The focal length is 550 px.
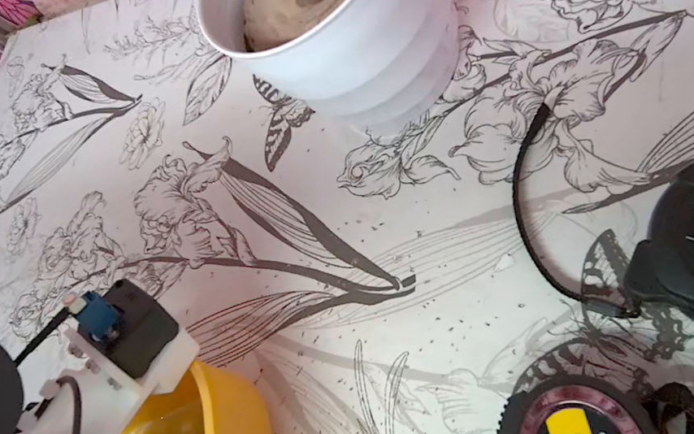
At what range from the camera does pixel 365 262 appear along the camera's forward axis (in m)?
0.328

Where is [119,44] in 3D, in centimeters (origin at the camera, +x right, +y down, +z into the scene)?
(-23.7, -16.7, 57.3)

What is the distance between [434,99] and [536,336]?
14.4 cm

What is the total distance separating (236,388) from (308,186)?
0.133m

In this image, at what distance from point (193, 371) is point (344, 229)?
0.120 metres

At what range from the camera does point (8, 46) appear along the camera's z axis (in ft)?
2.399

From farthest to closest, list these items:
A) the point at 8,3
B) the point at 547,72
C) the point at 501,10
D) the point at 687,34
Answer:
1. the point at 8,3
2. the point at 501,10
3. the point at 547,72
4. the point at 687,34

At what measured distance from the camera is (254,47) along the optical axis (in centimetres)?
30.1

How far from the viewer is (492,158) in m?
0.305

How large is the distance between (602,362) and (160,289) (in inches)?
12.25

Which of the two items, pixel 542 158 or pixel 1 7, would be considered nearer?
pixel 542 158

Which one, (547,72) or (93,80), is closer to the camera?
(547,72)

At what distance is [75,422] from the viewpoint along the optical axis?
0.218m

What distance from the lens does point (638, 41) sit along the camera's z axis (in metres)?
0.281

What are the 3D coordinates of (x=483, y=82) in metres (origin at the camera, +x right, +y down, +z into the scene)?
(0.081, -0.074, 0.323)

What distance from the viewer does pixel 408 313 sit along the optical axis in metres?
0.303

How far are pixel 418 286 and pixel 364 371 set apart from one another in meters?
0.053

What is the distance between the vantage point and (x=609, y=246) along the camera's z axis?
0.847ft

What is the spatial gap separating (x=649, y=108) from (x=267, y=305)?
0.243m

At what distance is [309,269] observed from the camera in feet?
1.146

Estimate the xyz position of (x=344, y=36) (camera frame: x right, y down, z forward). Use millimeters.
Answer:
(-1, -76, 246)

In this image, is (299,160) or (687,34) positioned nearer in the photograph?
(687,34)

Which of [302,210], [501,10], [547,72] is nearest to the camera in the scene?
[547,72]
